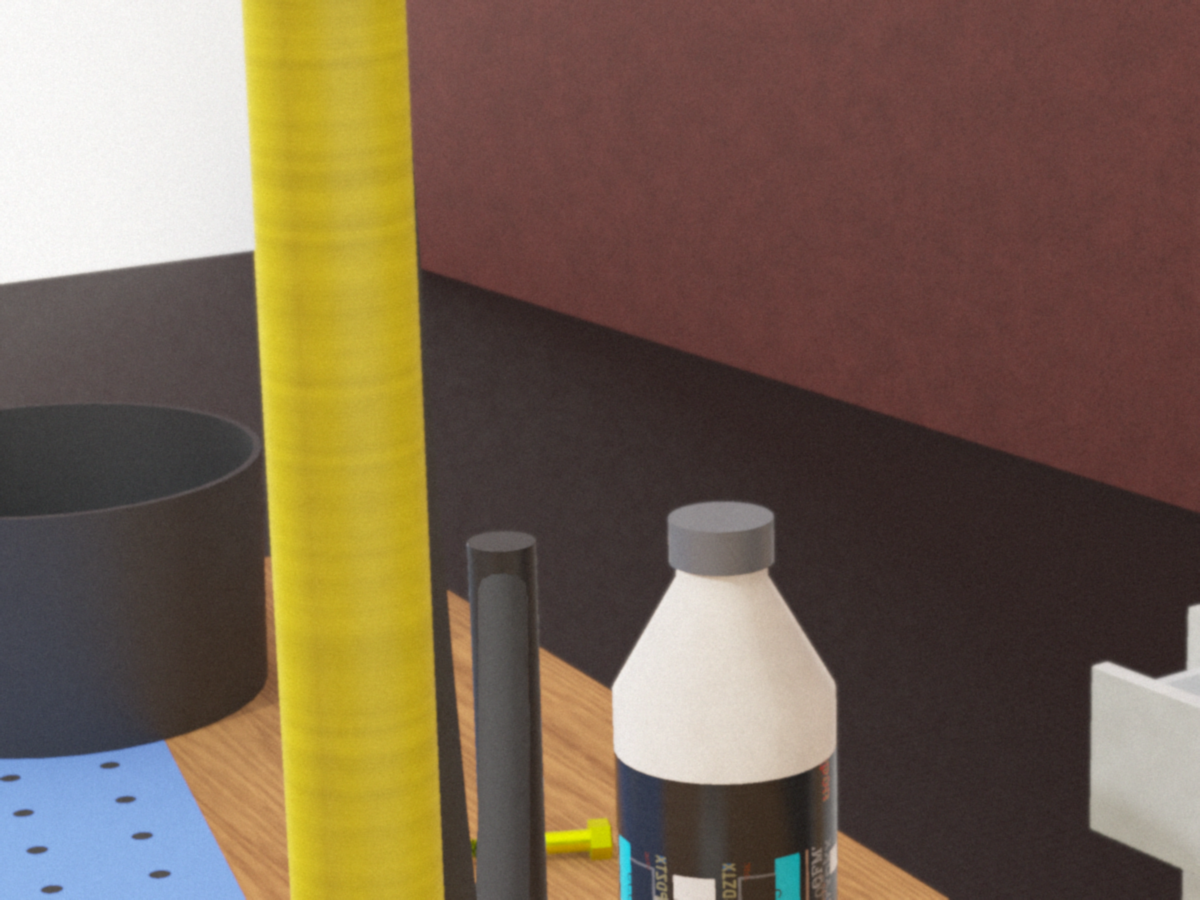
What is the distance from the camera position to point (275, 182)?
0.261m

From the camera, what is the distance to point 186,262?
595.4 centimetres

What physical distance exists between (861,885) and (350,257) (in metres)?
0.883

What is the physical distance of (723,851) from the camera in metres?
0.944

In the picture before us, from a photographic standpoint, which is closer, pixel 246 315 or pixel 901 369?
pixel 901 369

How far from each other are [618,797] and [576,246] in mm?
4485

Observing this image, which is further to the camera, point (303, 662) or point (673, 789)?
point (673, 789)

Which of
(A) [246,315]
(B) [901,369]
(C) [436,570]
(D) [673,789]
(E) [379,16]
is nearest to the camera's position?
(E) [379,16]

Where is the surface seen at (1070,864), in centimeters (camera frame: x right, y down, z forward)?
(45.2, 39.8, 321.0)

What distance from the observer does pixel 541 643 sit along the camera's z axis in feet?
12.740

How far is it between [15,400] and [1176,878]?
7.875ft

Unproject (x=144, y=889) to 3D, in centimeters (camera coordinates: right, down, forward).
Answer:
(-15.5, 14.9, 113.5)

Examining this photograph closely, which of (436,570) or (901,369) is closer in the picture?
(436,570)

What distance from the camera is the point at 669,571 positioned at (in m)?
4.135

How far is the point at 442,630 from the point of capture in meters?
0.333

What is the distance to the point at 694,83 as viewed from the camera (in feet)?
16.659

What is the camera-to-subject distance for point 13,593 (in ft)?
4.066

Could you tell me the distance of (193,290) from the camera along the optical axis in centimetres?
573.3

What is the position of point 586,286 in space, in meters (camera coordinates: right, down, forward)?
(-0.022, -0.265, 5.426)

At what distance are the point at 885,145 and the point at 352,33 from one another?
14.766ft

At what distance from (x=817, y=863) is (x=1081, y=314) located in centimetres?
354.0

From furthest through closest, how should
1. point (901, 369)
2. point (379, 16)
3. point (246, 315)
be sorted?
1. point (246, 315)
2. point (901, 369)
3. point (379, 16)

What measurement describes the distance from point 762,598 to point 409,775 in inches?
26.61
